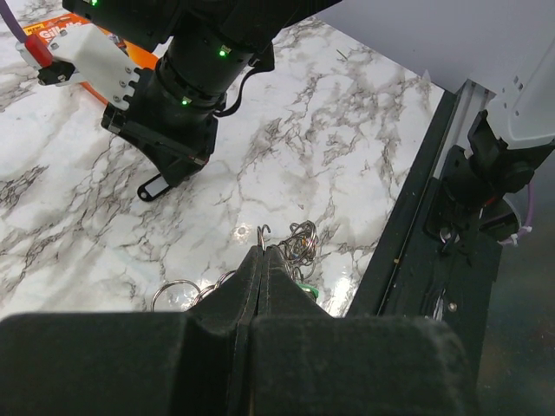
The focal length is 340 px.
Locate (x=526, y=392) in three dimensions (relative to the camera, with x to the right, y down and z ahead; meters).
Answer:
(0.280, 0.204, 0.381)

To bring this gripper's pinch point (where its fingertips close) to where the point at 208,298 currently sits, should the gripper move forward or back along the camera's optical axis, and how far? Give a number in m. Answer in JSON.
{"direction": "back", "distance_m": 0.060}

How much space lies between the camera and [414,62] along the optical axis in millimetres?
695

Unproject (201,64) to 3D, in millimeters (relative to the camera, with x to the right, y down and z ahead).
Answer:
(-57, -107, 246)

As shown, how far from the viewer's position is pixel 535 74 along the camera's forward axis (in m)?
0.31

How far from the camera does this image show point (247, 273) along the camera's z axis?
11.0 cm

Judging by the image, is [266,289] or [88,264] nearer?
[266,289]

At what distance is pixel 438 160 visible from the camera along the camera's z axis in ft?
1.79

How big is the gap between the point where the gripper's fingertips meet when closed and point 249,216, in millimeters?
266

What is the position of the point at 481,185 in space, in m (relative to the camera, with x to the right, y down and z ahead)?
(0.268, -0.036, 0.448)

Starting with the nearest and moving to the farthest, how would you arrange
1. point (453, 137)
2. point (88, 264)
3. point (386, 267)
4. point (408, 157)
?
1. point (88, 264)
2. point (386, 267)
3. point (408, 157)
4. point (453, 137)

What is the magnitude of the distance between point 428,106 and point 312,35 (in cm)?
25.5

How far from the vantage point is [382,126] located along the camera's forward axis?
55.5cm

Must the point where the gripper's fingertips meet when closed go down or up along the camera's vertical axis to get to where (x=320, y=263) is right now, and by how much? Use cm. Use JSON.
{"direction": "down", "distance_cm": 4.2}

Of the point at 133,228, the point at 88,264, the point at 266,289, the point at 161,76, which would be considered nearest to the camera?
the point at 266,289

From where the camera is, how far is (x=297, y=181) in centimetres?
45.7

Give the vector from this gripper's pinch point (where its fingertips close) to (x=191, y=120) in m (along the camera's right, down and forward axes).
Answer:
(-0.072, -0.100, 0.152)

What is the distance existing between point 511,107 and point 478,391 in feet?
1.01

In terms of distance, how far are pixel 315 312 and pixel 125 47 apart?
0.53 meters

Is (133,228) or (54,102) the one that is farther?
(54,102)

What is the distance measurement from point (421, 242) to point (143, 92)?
37.7 cm

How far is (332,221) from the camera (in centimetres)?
43.8

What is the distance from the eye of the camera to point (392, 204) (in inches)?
18.72

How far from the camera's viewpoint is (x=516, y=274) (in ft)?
1.52

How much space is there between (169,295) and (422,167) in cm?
41.5

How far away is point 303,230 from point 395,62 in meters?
0.44

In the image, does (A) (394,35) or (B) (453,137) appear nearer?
(B) (453,137)
